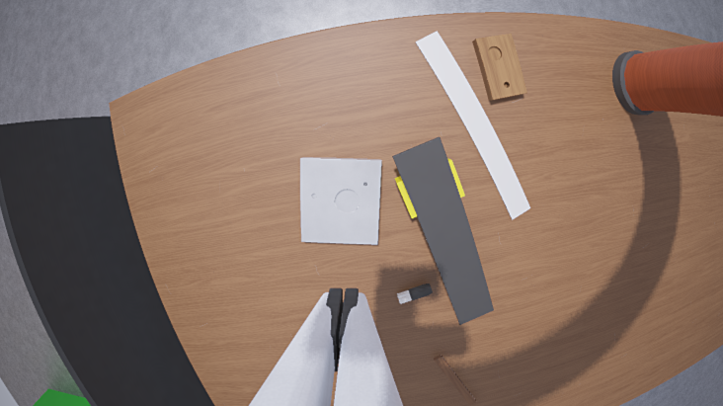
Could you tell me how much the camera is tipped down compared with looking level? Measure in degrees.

77 degrees

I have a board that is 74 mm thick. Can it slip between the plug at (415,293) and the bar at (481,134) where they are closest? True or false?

true

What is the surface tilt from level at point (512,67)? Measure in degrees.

0 degrees

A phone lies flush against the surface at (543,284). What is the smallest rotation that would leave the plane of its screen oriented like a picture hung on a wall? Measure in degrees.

90 degrees

